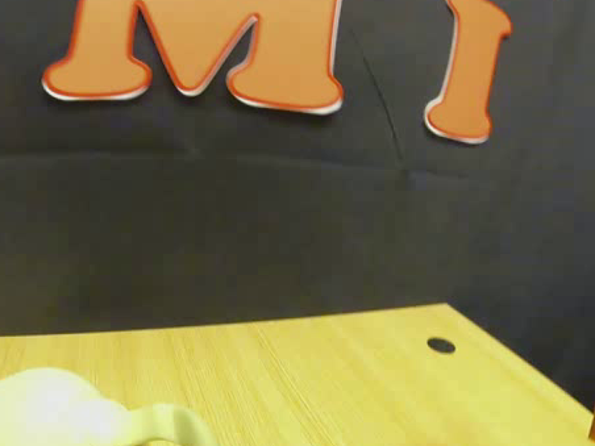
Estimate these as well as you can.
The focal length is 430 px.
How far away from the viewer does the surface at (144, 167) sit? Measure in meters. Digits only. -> 0.521
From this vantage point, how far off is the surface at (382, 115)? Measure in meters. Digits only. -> 0.603
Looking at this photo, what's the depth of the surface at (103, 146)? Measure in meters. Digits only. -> 0.488
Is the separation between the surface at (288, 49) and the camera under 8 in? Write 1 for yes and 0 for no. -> 0
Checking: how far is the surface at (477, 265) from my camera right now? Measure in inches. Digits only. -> 31.6
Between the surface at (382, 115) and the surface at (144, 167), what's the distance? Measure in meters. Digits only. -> 0.349
